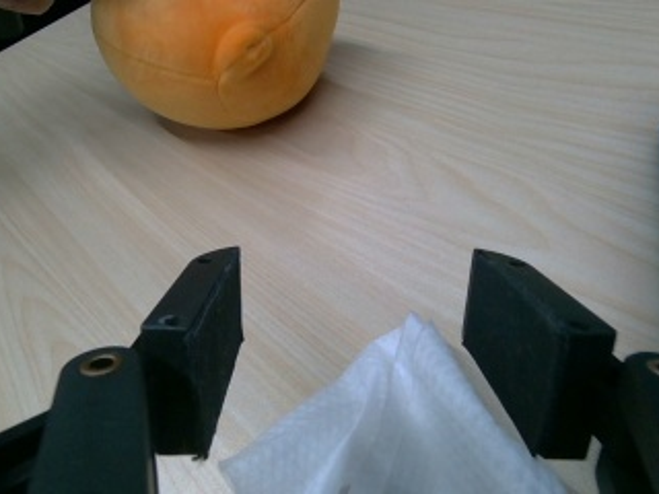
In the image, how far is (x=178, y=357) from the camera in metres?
0.068

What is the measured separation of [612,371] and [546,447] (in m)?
0.017

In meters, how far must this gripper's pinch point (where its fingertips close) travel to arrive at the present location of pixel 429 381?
0.044

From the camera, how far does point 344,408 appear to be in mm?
146

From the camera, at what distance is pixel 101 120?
12.95 inches

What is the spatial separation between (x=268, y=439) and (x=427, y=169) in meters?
0.145

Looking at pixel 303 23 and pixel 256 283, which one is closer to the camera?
pixel 256 283

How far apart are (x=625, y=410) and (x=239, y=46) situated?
0.679 ft

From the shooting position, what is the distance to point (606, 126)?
0.217 metres

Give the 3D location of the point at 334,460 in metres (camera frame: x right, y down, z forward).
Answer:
(0.001, 0.063, 0.133)

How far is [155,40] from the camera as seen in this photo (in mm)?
212

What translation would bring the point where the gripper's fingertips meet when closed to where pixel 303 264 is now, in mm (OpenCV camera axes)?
(-16, 1, 88)

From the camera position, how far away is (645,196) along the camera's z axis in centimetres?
18.7

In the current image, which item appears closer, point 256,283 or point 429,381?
point 429,381

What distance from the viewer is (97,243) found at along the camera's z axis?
0.239 metres

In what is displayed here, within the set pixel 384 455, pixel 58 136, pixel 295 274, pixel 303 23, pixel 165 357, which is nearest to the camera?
pixel 165 357

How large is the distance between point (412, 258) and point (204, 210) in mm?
115

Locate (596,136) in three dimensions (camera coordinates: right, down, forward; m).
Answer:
(0.125, -0.052, 0.214)

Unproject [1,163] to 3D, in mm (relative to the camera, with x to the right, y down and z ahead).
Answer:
(-244, -62, 319)

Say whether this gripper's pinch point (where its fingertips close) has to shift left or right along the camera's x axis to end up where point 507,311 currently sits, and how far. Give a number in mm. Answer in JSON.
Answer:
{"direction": "right", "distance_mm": 28}

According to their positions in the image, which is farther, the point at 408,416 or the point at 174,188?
the point at 174,188

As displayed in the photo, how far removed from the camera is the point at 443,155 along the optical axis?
8.94 inches

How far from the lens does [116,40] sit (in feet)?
0.731

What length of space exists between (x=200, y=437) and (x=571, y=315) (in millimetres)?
62

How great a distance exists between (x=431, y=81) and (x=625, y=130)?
0.346ft

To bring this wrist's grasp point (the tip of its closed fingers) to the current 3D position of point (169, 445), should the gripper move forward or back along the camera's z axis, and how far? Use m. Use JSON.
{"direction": "back", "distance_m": 0.041}

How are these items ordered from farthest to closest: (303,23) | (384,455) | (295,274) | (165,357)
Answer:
(303,23) > (295,274) > (384,455) > (165,357)
